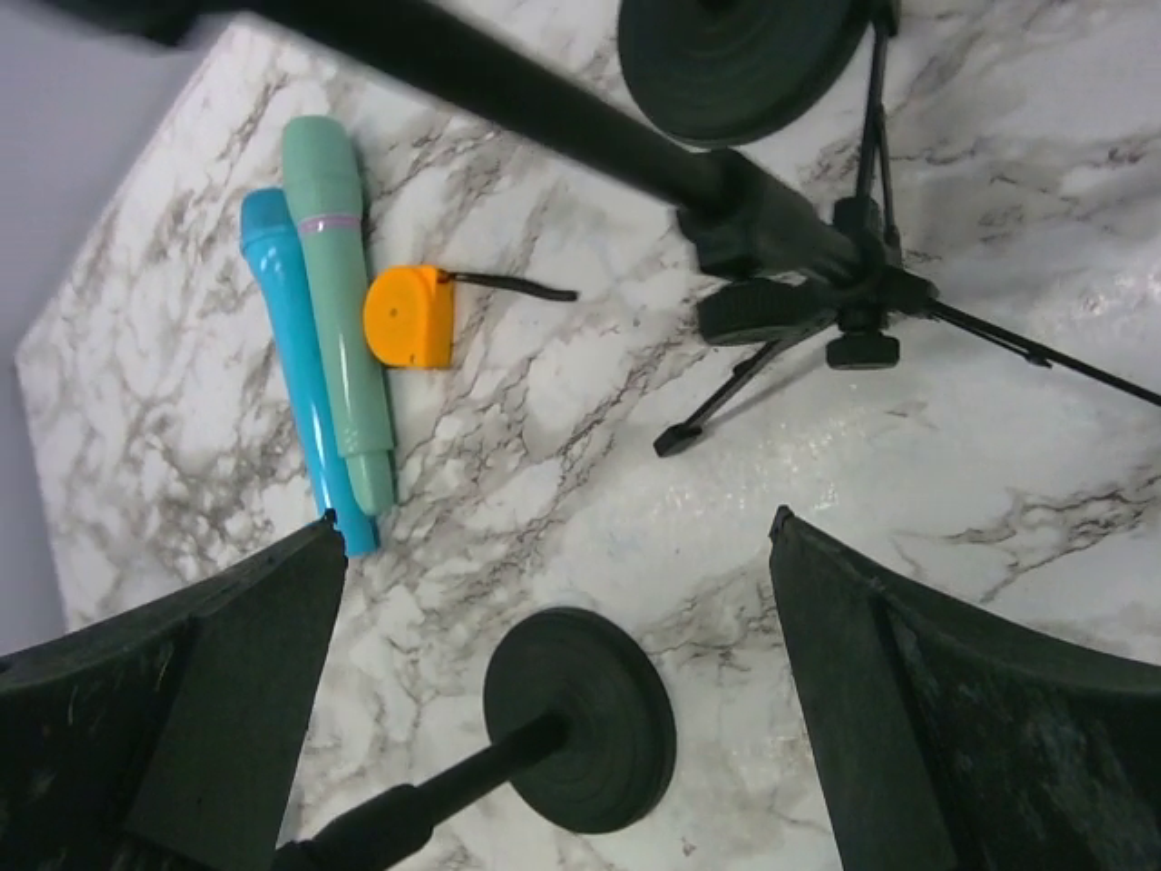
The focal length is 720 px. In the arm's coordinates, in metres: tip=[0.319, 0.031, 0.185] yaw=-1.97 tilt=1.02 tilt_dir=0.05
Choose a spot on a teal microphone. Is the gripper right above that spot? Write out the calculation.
Teal microphone: pixel (320, 171)
Going straight down, the gripper lands at: (815, 487)
Error right in the image: about -0.270 m
Error up in the image: about 0.177 m
Image right, in the arm's axes = (cos(yaw), sin(yaw)) = (cos(-1.97), sin(-1.97)) = (-0.389, -0.921)
Image up, in the arm's axes = (-sin(yaw), cos(yaw)) = (0.921, -0.389)
Move = error right * image right + error up * image up = -0.270 * (-0.389, -0.921) + 0.177 * (0.921, -0.389) = (0.268, 0.180) m
New position = tip + move = (0.319, 0.031) + (0.268, 0.180) = (0.587, 0.211) m
Distance to move = sqrt(0.268^2 + 0.180^2) = 0.323 m
Lined up (within 0.02 m)? 0.323 >= 0.02, so no
